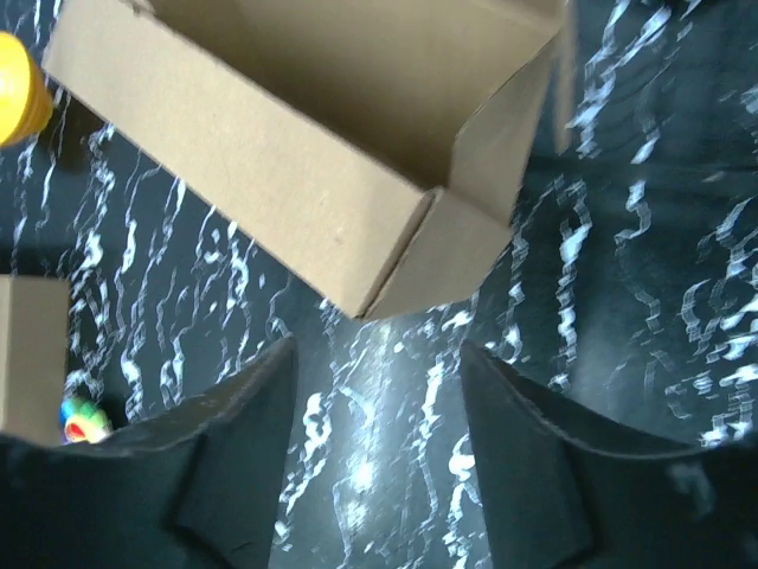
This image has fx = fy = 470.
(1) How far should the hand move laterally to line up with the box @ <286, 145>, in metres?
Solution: 0.040 m to the left, more or less.
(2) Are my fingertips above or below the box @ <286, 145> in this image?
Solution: The fingertips appear below the box @ <286, 145> in the image.
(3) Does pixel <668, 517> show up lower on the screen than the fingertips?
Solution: Yes.
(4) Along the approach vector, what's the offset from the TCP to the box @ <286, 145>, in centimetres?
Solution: The box @ <286, 145>: 9.7 cm.
